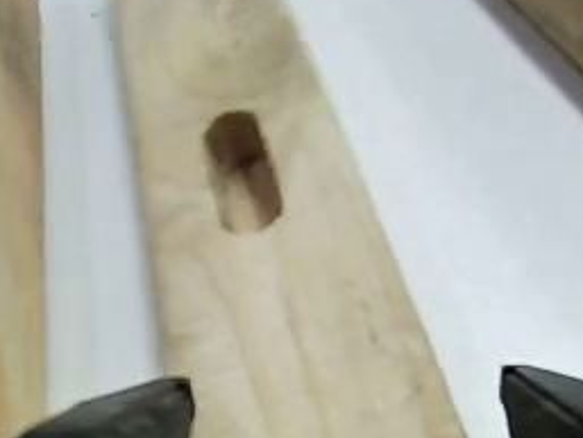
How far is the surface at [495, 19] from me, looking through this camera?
Its depth is about 7.8in.
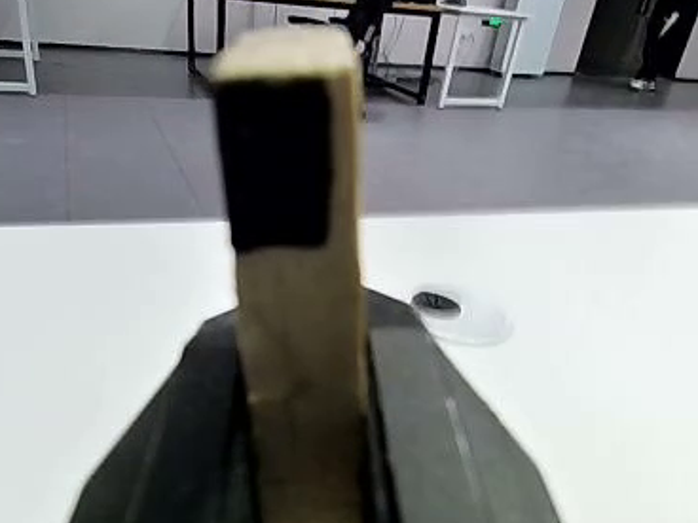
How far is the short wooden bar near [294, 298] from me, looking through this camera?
Its depth is about 2.3in.
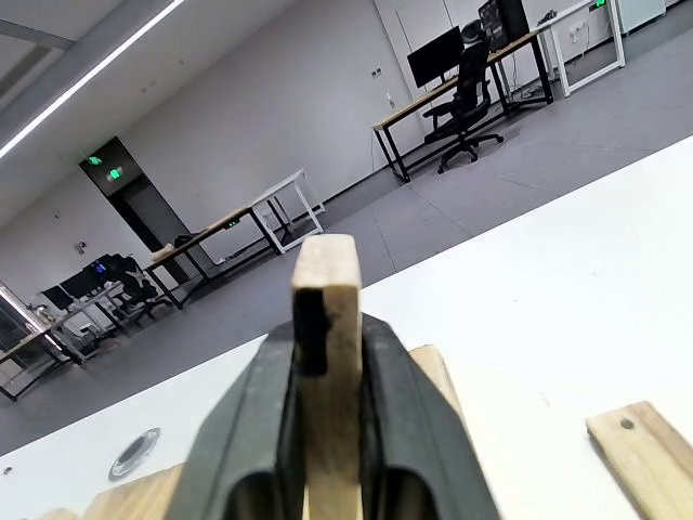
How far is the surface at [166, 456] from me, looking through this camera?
Its depth is about 12.7in.
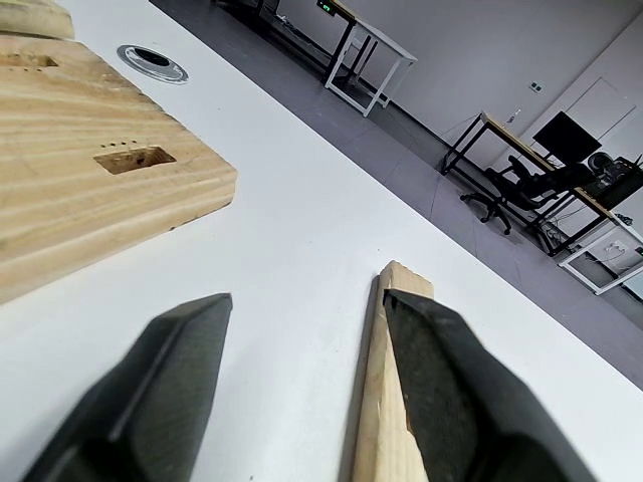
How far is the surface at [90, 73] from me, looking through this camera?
Its depth is about 7.8in.
